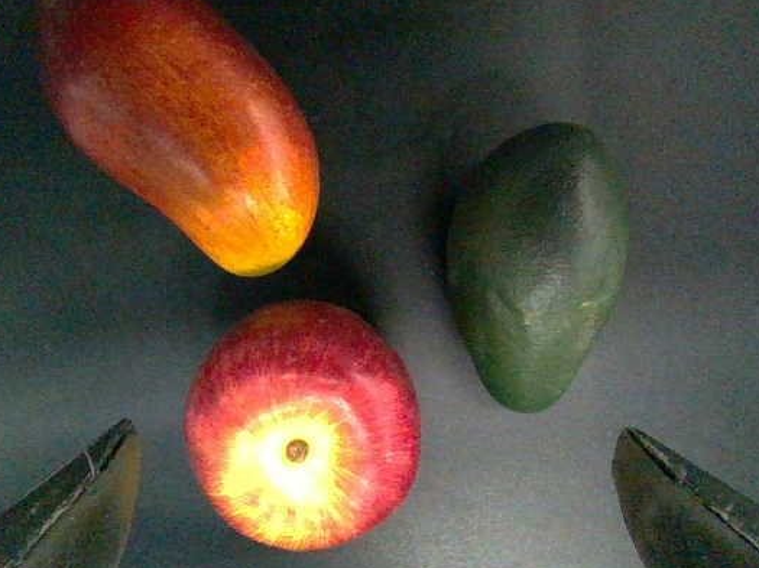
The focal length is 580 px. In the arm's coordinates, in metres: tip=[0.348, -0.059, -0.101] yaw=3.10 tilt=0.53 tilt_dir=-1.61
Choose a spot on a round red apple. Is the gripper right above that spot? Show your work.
Round red apple: at (302, 425)
Where the gripper would land: (355, 396)
Error right in the image ≈ -0.015 m
Error up in the image ≈ -0.009 m
Image right, in the arm's axes = (cos(yaw), sin(yaw)) = (cos(3.10), sin(3.10)) = (-0.999, 0.042)
Image up, in the arm's axes = (-sin(yaw), cos(yaw)) = (-0.042, -0.999)
Move = error right × image right + error up × image up = -0.015 × (-0.999, 0.042) + (-0.009) × (-0.042, -0.999) = (0.015, 0.008) m
New position = tip + move = (0.348, -0.059) + (0.015, 0.008) = (0.363, -0.051) m
Length of the move = √(0.015² + 0.008²) = 0.017 m
Lined up (within 0.02 m)? 0.017 < 0.02, so yes
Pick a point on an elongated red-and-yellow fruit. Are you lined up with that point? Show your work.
Elongated red-and-yellow fruit: at (185, 107)
Where the gripper would land: (355, 396)
Error right in the image ≈ -0.052 m
Error up in the image ≈ 0.084 m
Image right, in the arm's axes = (cos(yaw), sin(yaw)) = (cos(3.10), sin(3.10)) = (-0.999, 0.042)
Image up, in the arm's axes = (-sin(yaw), cos(yaw)) = (-0.042, -0.999)
Move = error right × image right + error up × image up = -0.052 × (-0.999, 0.042) + 0.084 × (-0.042, -0.999) = (0.048, -0.086) m
New position = tip + move = (0.348, -0.059) + (0.048, -0.086) = (0.396, -0.145) m
Length of the move = √(0.048² + (-0.086)²) = 0.098 m
Lined up (within 0.02 m)? 0.098 ≥ 0.02, so no
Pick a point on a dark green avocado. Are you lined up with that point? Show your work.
Dark green avocado: at (538, 266)
Where the gripper would land: (355, 396)
Error right in the image ≈ 0.054 m
Error up in the image ≈ 0.038 m
Image right, in the arm's axes = (cos(yaw), sin(yaw)) = (cos(3.10), sin(3.10)) = (-0.999, 0.042)
Image up, in the arm's axes = (-sin(yaw), cos(yaw)) = (-0.042, -0.999)
Move = error right × image right + error up × image up = 0.054 × (-0.999, 0.042) + 0.038 × (-0.042, -0.999) = (-0.056, -0.036) m
New position = tip + move = (0.348, -0.059) + (-0.056, -0.036) = (0.292, -0.095) m
Length of the move = √((-0.056)² + (-0.036)²) = 0.067 m
Lined up (within 0.02 m)? 0.067 ≥ 0.02, so no
